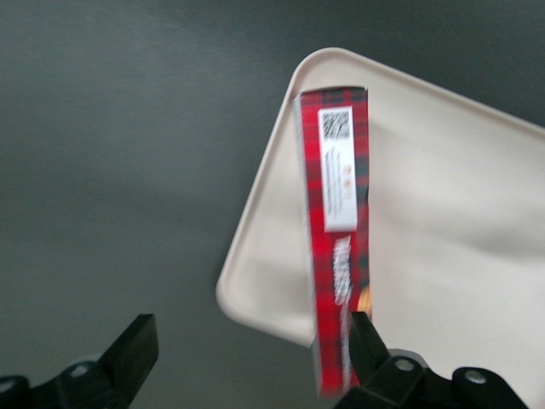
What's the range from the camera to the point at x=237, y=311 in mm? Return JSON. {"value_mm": 344}
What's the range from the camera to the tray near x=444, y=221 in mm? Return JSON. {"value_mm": 311}
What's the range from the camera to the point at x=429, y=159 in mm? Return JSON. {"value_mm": 298}
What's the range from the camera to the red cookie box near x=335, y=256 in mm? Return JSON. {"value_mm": 207}
